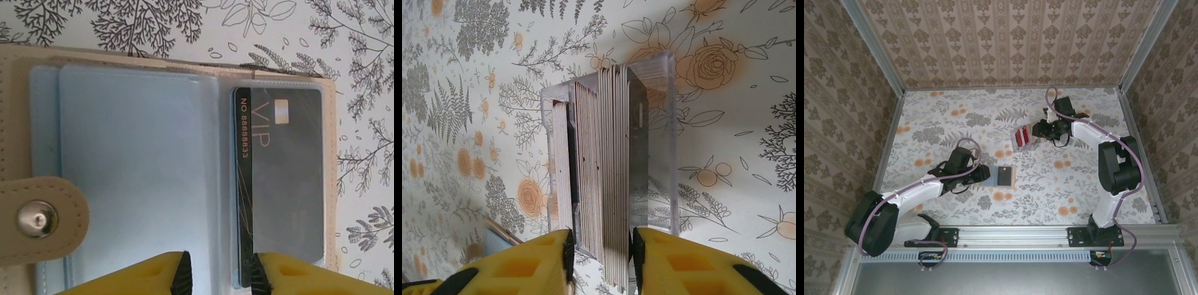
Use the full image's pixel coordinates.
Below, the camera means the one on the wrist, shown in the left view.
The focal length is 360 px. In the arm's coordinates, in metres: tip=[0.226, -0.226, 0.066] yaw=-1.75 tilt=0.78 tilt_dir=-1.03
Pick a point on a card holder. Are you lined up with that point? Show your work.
Card holder: pixel (129, 154)
Spot straight below the gripper: (151, 236)
Offset right in the image ~ -0.007 m
Offset up in the image ~ 0.030 m
Image right, in the arm's axes = (cos(yaw), sin(yaw)) = (cos(-1.75), sin(-1.75)) = (-0.178, -0.984)
Image up, in the arm's axes = (-sin(yaw), cos(yaw)) = (0.984, -0.178)
Move = offset right * image right + offset up * image up = -0.007 * (-0.178, -0.984) + 0.030 * (0.984, -0.178) = (0.031, 0.002) m
Target = tip + move = (0.226, -0.226) + (0.031, 0.002) = (0.257, -0.224) m
Length of the move = sqrt(0.031**2 + 0.002**2) = 0.031 m
Lined up (within 0.02 m)? 0.031 >= 0.02, so no
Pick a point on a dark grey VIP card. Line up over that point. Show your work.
Dark grey VIP card: pixel (286, 172)
Spot straight below the gripper: (151, 236)
Offset right in the image ~ 0.068 m
Offset up in the image ~ 0.019 m
Image right, in the arm's axes = (cos(yaw), sin(yaw)) = (cos(-1.75), sin(-1.75)) = (-0.178, -0.984)
Image up, in the arm's axes = (-sin(yaw), cos(yaw)) = (0.984, -0.178)
Move = offset right * image right + offset up * image up = 0.068 * (-0.178, -0.984) + 0.019 * (0.984, -0.178) = (0.007, -0.070) m
Target = tip + move = (0.226, -0.226) + (0.007, -0.070) = (0.233, -0.296) m
Length of the move = sqrt(0.007**2 + (-0.070)**2) = 0.070 m
Lined up before the move (within 0.02 m)? 0.070 >= 0.02, so no
